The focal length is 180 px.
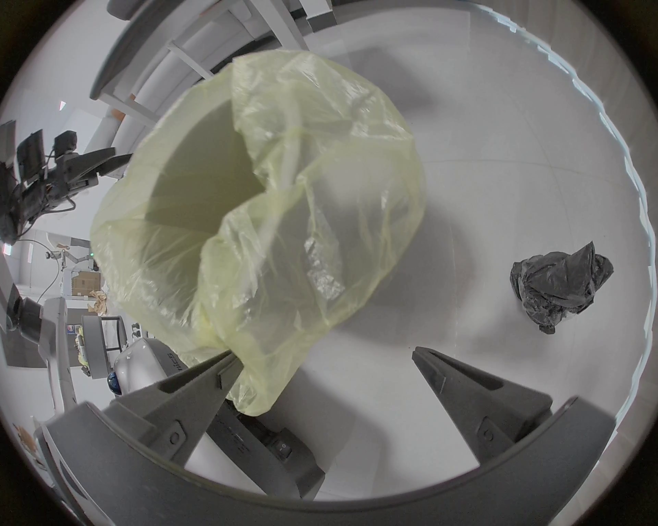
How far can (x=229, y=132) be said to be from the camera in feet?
0.464

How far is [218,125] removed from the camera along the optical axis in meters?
0.131

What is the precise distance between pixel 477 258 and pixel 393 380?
24.1 centimetres

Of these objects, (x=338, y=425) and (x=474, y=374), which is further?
(x=338, y=425)

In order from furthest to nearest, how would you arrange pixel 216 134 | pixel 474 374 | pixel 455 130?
pixel 455 130 → pixel 216 134 → pixel 474 374

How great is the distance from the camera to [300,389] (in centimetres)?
31.0

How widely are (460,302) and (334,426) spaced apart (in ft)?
1.089

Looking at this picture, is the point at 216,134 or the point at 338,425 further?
the point at 338,425

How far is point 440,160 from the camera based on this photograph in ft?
0.860

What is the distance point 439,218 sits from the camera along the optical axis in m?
0.258

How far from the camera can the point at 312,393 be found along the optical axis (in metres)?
0.301

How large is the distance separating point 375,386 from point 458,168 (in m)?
0.410

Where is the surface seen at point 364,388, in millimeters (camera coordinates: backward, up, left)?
(-270, -220, -63)

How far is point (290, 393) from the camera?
31.7cm

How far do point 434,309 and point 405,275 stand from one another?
7.1 centimetres

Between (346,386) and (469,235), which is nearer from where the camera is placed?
(469,235)

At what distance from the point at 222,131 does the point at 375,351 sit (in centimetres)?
36.0

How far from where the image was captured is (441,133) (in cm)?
26.3

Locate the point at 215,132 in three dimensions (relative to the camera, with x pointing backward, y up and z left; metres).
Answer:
(-0.134, 0.133, 0.114)

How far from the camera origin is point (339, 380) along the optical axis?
0.287 m

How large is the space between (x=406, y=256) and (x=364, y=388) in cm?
23.9

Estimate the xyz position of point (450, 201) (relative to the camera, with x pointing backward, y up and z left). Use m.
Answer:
(-0.253, 0.103, -0.203)

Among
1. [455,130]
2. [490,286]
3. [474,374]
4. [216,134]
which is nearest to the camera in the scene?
[474,374]
